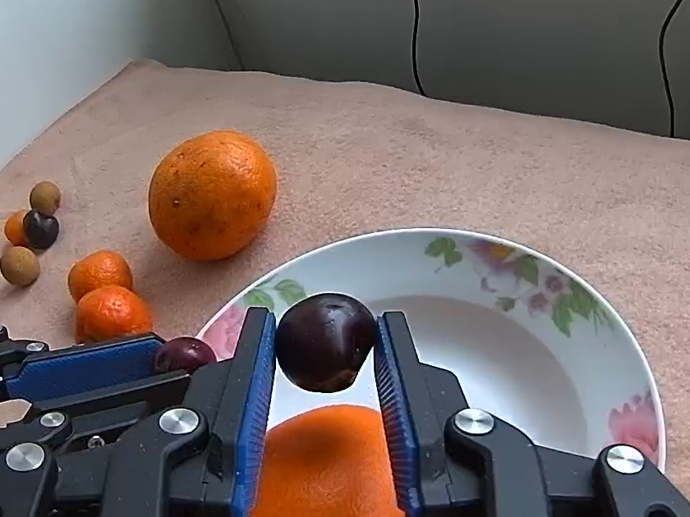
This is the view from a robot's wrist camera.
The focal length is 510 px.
To centre the floral plate seen at 536,347 in the next shot, should the wrist yaw right or left?
right

If a bug swapped left and right in a detector, which object would it wrongly call the left one, the dark cherry seen at 326,332 or the orange seen at 213,188?
the dark cherry

Claim one: the dark cherry seen at 326,332 is bigger than the orange seen at 213,188. Claim two: the orange seen at 213,188 is bigger than the dark cherry seen at 326,332. Which claim is false, claim one or claim two?
claim one

After mirroring the image left-to-right, is the orange seen at 213,188 on the left or right side?
right

If the dark cherry seen at 326,332 were tagged 'large' and the orange seen at 213,188 tagged 'small', would the tags be wrong?
yes

